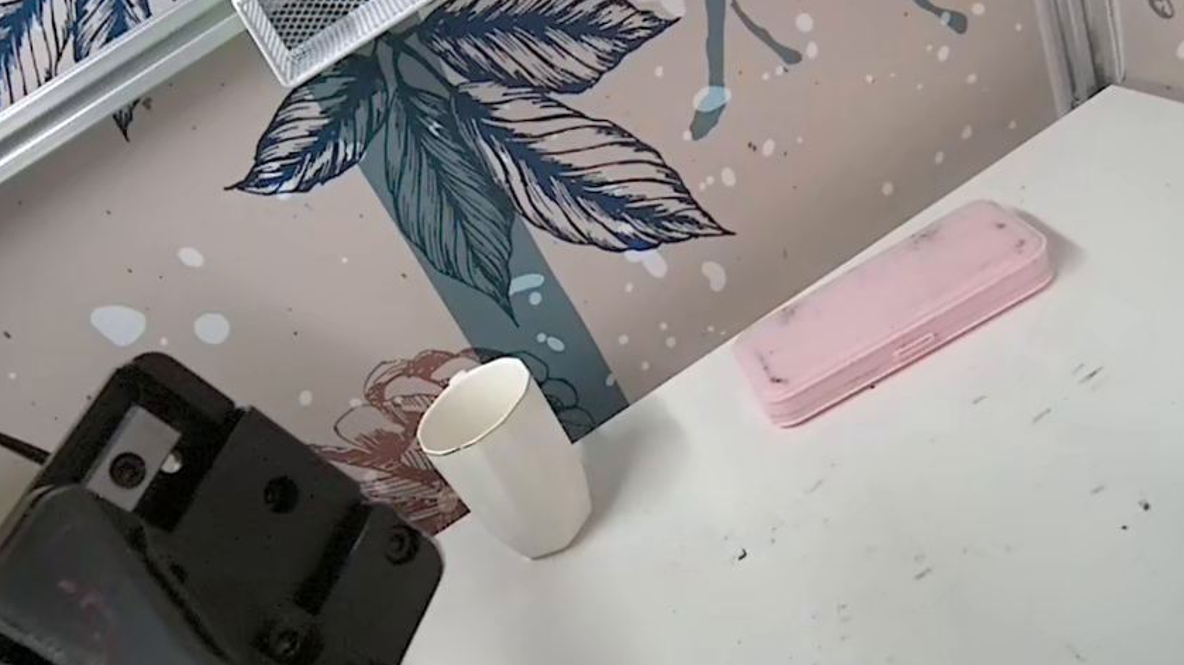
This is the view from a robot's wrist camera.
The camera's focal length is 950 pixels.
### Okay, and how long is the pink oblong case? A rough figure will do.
20 cm.

